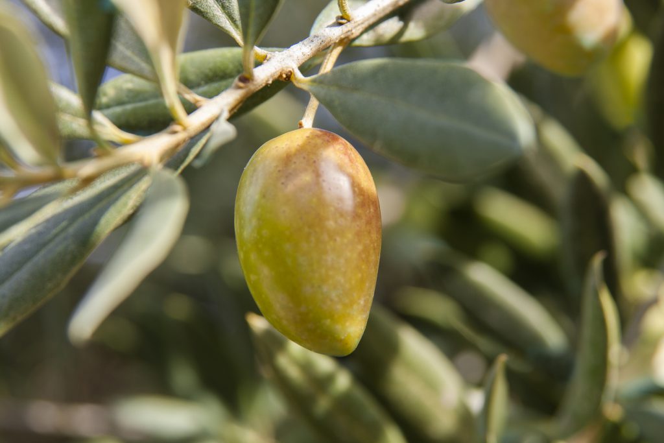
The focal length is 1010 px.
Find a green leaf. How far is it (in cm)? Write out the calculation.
Position in the image: (426, 114)
Edge pixels: (297, 82), (532, 142)
Size in the image = √((532 − 297)² + (142 − 82)²) = 243 px
Real size ≈ 2.6 cm
Depth = focal length × real size / size in the image = 1010 × 2.6 / 243 = 10.8 cm
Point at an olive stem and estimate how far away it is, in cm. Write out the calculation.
Position in the image: (322, 71)
Edge pixels: (302, 127), (339, 41)
Size in the image = √((339 − 302)² + (127 − 41)²) = 94 px
Real size ≈ 1.1 cm
Depth = focal length × real size / size in the image = 1010 × 1.1 / 94 = 11.8 cm
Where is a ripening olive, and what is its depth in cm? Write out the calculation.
Position in the image: (310, 238)
Edge pixels: (297, 130), (325, 353)
Size in the image = √((325 − 297)² + (353 − 130)²) = 225 px
Real size ≈ 2.4 cm
Depth = focal length × real size / size in the image = 1010 × 2.4 / 225 = 10.8 cm
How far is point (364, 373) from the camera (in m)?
0.153
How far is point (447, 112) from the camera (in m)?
0.109
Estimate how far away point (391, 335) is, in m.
0.151
